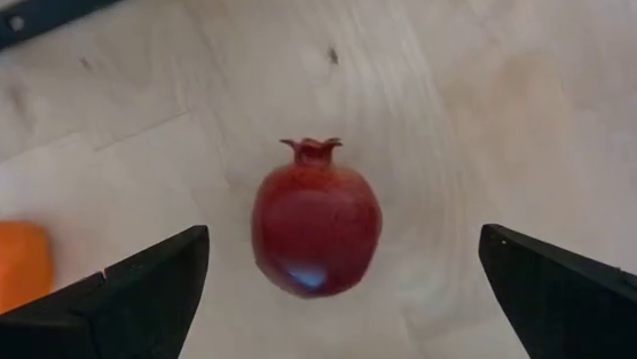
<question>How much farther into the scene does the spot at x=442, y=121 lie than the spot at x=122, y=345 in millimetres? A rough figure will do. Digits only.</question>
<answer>86</answer>
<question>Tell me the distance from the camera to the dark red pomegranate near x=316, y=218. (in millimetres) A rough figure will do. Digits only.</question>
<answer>113</answer>
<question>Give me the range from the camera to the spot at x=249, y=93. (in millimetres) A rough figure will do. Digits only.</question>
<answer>149</answer>
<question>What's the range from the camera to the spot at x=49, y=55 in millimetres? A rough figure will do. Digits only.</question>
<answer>147</answer>
